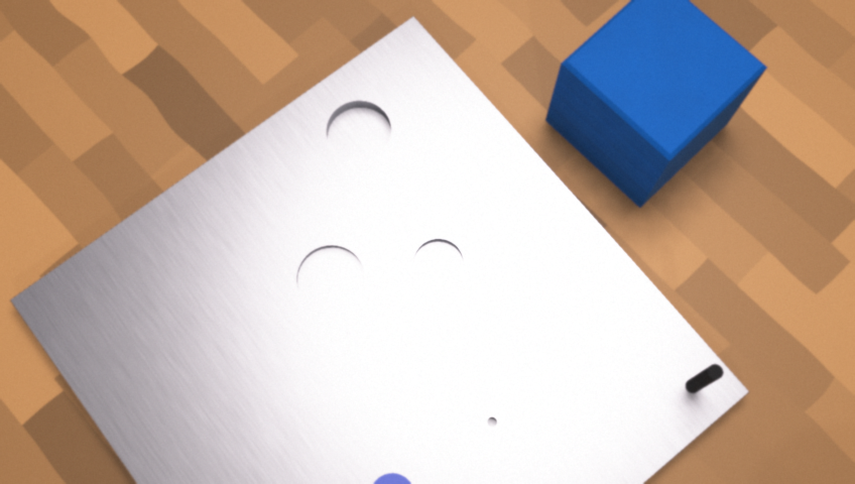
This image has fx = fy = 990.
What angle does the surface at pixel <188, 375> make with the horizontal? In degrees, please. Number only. 0
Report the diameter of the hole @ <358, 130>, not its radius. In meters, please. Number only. 0.03
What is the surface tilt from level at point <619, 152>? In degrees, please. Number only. 90
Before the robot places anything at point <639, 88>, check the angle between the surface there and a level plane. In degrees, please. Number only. 0
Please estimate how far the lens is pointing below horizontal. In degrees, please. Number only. 73
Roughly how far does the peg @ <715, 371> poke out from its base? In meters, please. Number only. 0.03
